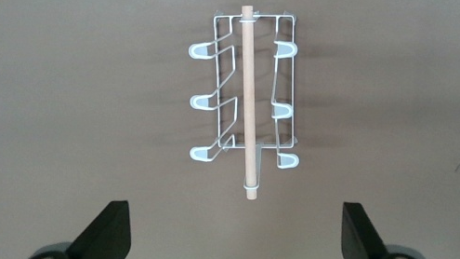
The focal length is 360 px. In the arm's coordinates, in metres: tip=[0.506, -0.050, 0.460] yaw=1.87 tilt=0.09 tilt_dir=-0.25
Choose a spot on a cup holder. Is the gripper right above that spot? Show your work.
Cup holder: at (245, 93)
Spot straight below the gripper: (265, 79)
Offset right in the image: about -0.018 m
Offset up in the image: about 0.009 m (measured parallel to the ground, though from here the point appears below the landing spot)
Image right, in the arm's axes = (cos(yaw), sin(yaw)) = (cos(1.87), sin(1.87)) = (-0.295, 0.956)
Image up, in the arm's axes = (-sin(yaw), cos(yaw)) = (-0.956, -0.295)
Move = offset right * image right + offset up * image up = -0.018 * (-0.295, 0.956) + 0.009 * (-0.956, -0.295) = (-0.003, -0.020) m
New position = tip + move = (0.506, -0.050) + (-0.003, -0.020) = (0.503, -0.070) m
Length of the move = sqrt((-0.003)^2 + (-0.020)^2) = 0.02022 m
Lined up (within 0.02 m)? 0.02022 >= 0.02, so no
